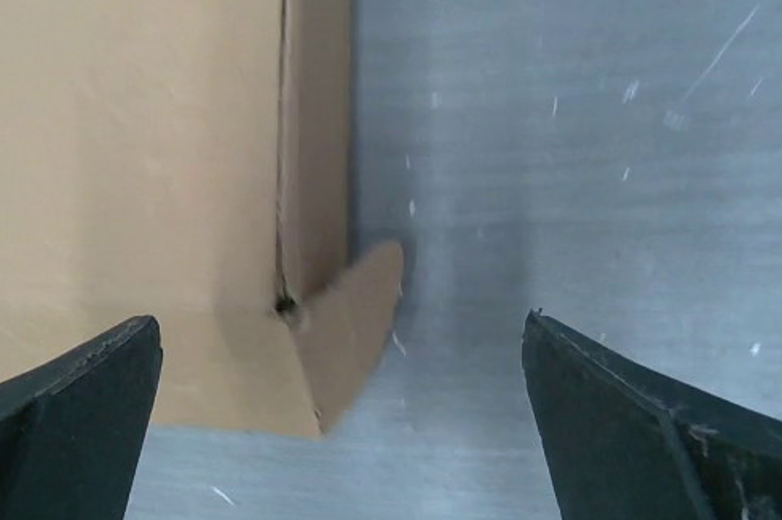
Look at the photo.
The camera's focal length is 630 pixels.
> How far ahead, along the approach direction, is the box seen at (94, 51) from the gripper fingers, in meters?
0.095
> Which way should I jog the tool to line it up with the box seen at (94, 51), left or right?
left
